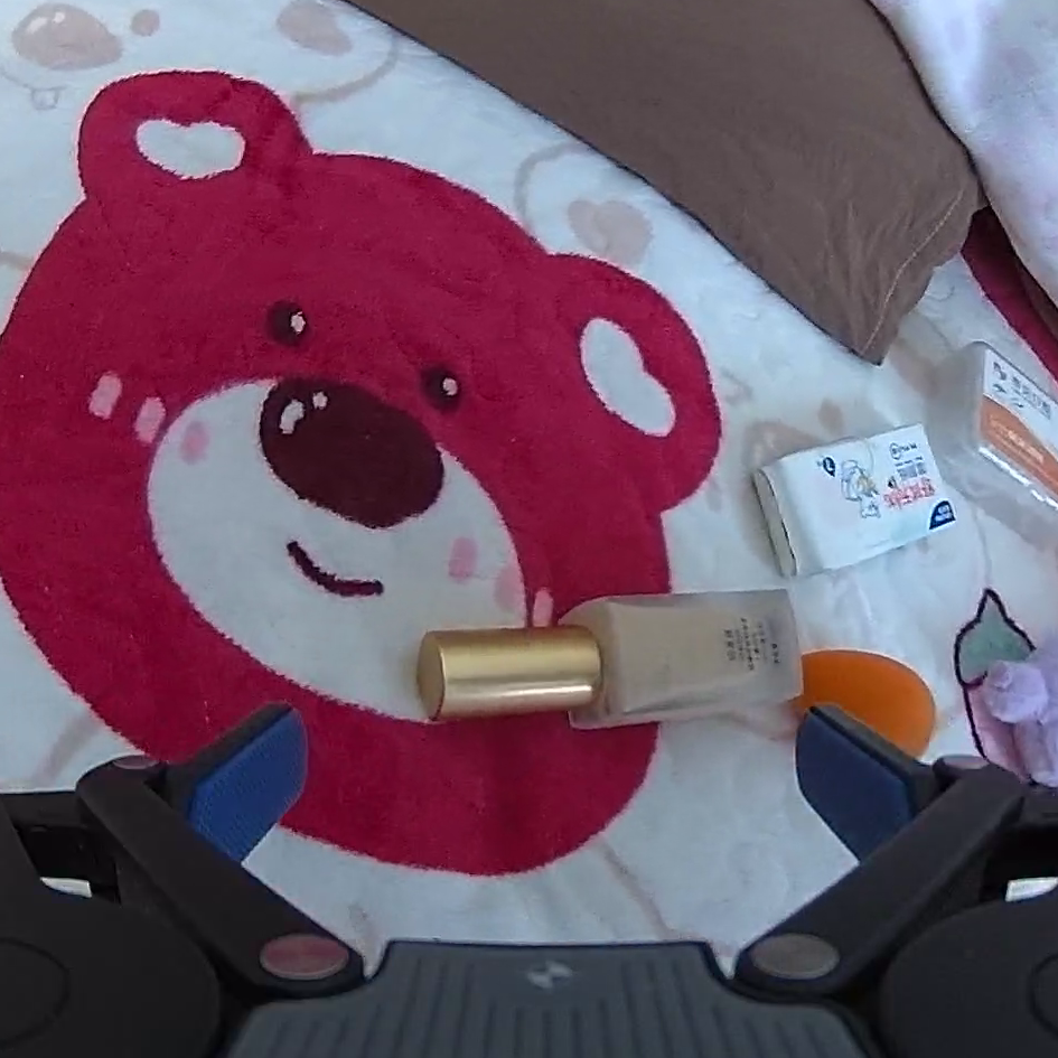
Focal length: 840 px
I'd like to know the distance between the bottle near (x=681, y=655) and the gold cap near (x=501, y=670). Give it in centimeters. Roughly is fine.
About 5 cm
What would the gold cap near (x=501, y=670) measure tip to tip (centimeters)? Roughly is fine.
About 5 cm
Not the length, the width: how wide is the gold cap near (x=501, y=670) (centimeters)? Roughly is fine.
About 2 cm
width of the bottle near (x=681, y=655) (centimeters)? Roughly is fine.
About 3 cm
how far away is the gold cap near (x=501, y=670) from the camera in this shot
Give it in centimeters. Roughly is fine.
About 21 cm
